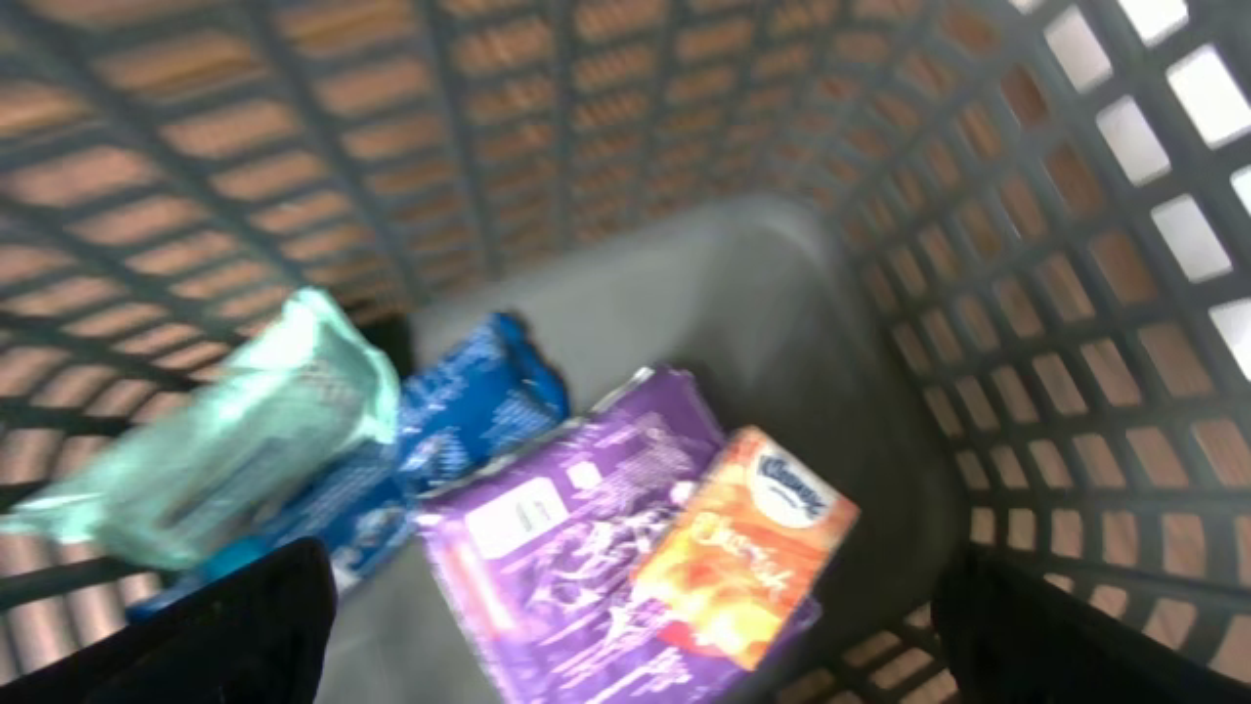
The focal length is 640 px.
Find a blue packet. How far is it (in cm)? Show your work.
Pixel: (483, 401)
Edges: (401, 456), (540, 359)
Apparent size = sqrt((540 - 401)^2 + (456 - 359)^2) = 169 px
Physical size ≈ 7.7 cm
Depth = focal length * physical size / apparent size = 640 * 7.7 / 169 = 29.2 cm
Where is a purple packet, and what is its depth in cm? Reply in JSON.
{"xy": [540, 534], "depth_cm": 24.9}
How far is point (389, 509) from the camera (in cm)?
27.7
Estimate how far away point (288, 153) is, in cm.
17.5
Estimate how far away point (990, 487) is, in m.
0.31
